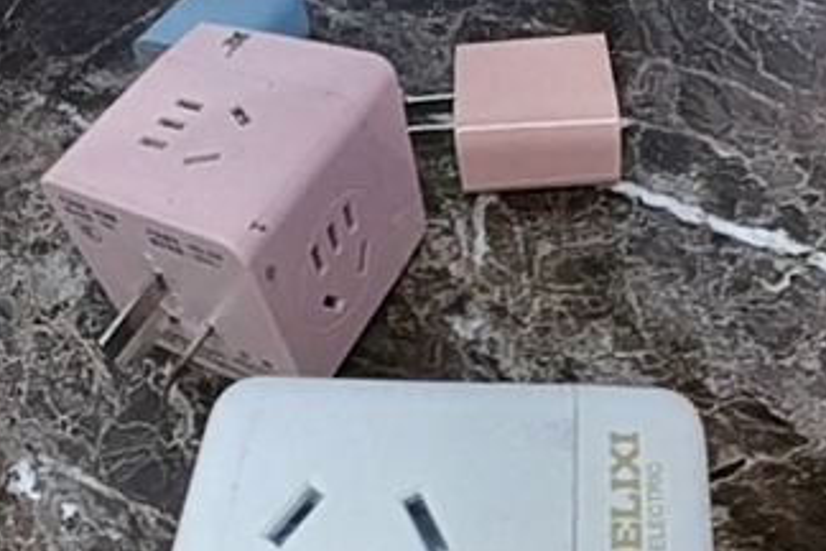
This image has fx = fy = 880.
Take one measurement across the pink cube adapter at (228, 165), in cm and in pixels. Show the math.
Physical size: about 7.7 cm
Edges: (140, 76), (374, 311)
Size in pixels = sqrt((374 - 140)^2 + (311 - 76)^2) = 332 px
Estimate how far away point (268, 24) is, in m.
0.268
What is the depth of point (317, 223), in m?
0.174
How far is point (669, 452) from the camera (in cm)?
9.0
